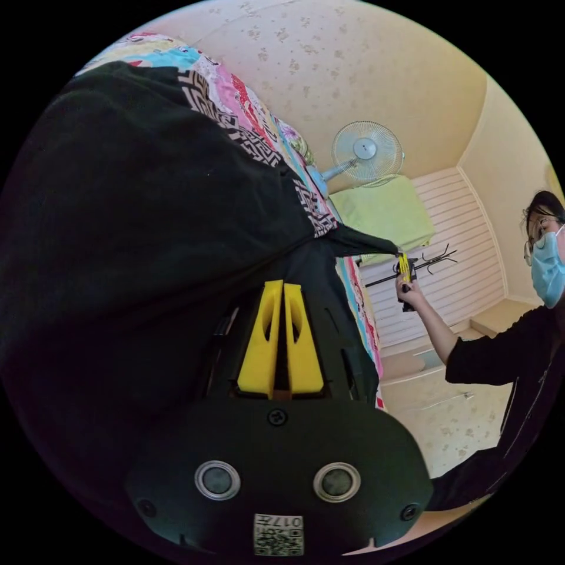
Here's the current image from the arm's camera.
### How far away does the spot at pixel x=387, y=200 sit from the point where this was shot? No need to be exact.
Roughly 1.67 meters

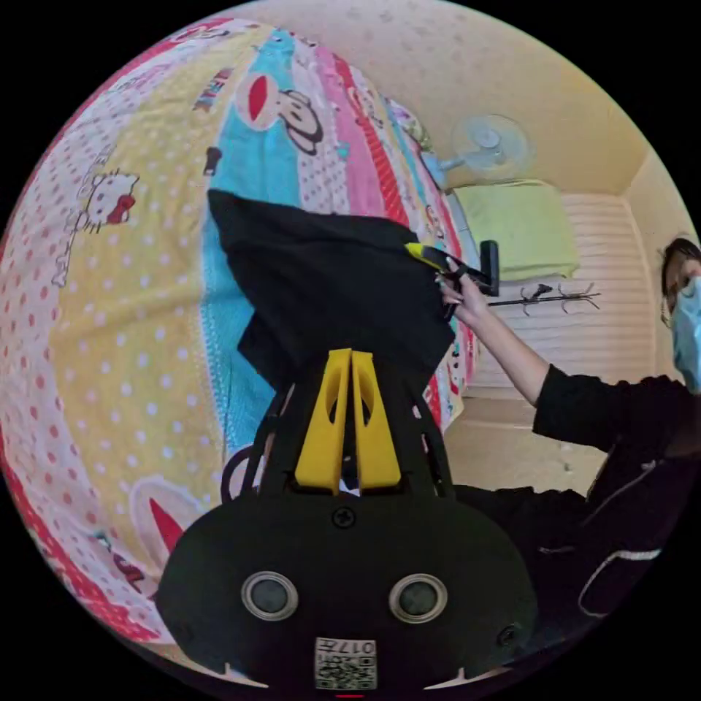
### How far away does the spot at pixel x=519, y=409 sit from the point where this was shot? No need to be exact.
Roughly 1.83 meters

